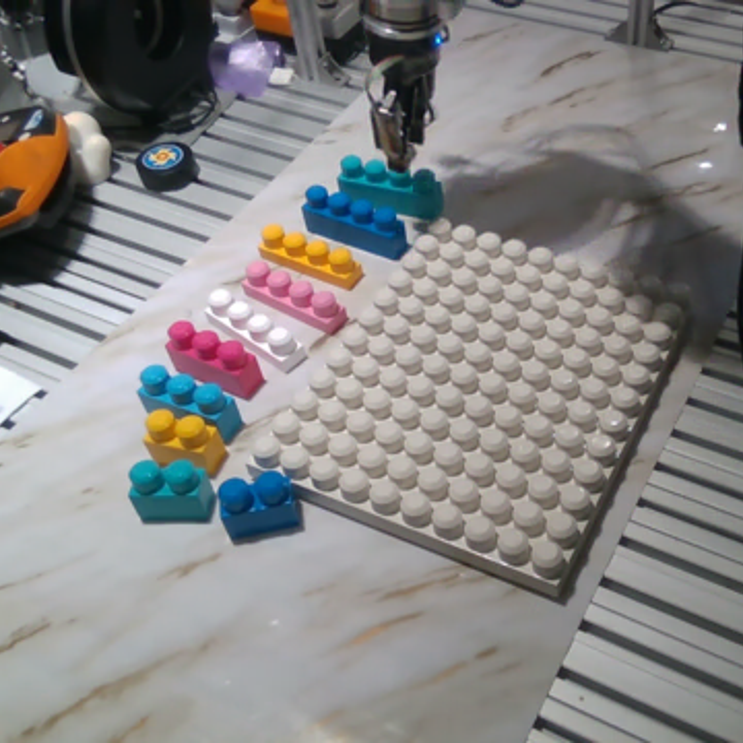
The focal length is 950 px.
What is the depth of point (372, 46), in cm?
96.4
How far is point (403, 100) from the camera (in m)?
0.995
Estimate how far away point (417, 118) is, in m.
1.085
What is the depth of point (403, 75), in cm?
96.9
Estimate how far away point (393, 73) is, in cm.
96.9
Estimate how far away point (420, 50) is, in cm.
95.2
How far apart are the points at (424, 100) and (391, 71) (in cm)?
9.1
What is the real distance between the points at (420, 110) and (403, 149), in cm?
6.2
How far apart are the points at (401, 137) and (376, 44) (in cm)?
10.6
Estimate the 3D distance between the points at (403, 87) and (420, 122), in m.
0.105
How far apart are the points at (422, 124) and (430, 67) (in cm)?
11.9
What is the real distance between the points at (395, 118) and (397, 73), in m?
0.045
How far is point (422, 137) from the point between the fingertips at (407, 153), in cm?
2.9
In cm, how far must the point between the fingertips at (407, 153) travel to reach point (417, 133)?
3.0
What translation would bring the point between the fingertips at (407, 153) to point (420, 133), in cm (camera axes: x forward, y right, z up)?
0.8, 1.4, 2.6
